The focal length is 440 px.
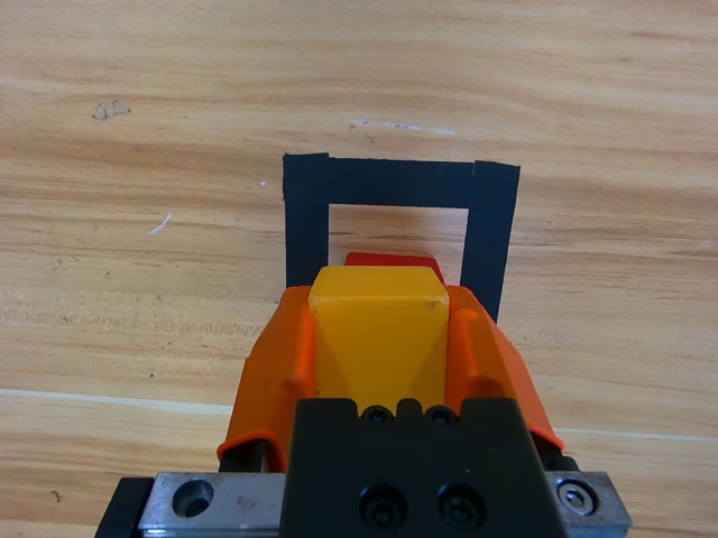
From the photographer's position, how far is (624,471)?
233 mm

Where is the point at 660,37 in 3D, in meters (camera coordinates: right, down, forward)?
(0.119, -0.095, 0.171)

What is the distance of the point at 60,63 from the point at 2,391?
17.6 cm

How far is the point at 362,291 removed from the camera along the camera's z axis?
0.421 feet

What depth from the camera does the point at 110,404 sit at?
0.236 meters

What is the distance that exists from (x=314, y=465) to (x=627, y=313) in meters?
0.192

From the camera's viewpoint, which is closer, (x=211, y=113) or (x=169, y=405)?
(x=211, y=113)

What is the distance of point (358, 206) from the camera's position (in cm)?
19.8

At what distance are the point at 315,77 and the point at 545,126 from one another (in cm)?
9.8

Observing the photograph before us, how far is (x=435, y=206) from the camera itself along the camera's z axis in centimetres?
19.6

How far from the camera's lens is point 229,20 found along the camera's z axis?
0.582 ft

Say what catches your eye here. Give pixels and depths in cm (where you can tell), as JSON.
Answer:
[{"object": "yellow cube", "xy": [380, 337], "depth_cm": 12.7}, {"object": "rectangular block", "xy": [393, 260]}]

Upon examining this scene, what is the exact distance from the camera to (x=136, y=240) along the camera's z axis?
208mm

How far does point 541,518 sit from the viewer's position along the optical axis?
0.062m

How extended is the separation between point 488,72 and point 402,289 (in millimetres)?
108

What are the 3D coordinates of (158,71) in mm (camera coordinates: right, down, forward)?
(-85, -88, 184)

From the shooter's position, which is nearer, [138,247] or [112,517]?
[112,517]

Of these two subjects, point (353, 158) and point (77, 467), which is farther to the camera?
point (77, 467)
